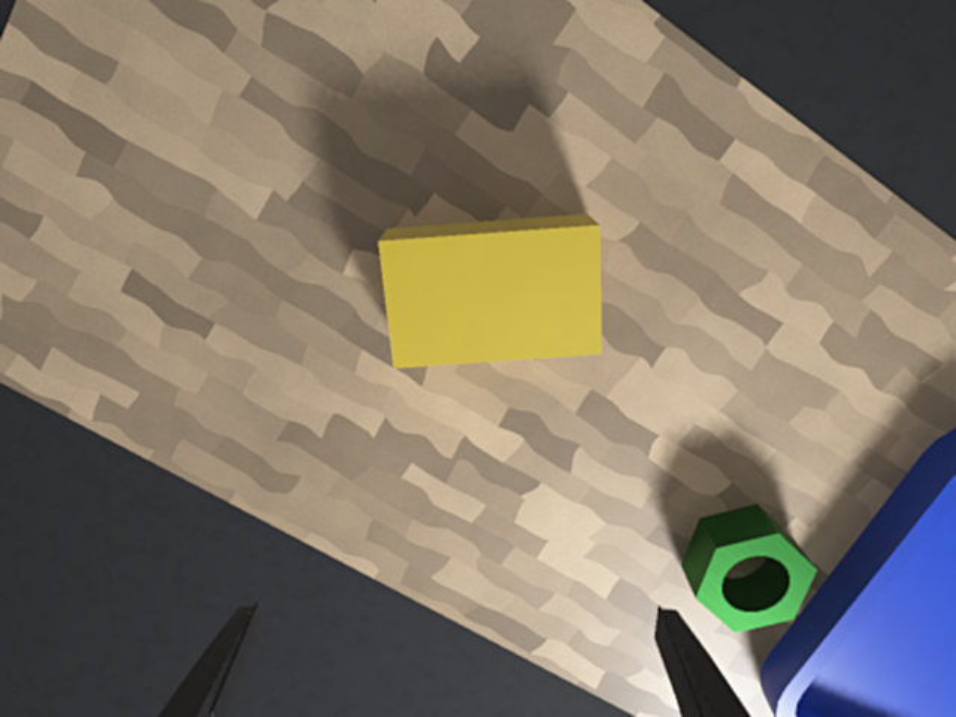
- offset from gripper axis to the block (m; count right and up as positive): 0.01, 0.06
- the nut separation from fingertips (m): 0.16
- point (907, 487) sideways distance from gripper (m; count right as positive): 0.16
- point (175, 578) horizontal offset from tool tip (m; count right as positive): -0.11
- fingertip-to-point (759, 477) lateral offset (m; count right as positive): 0.11
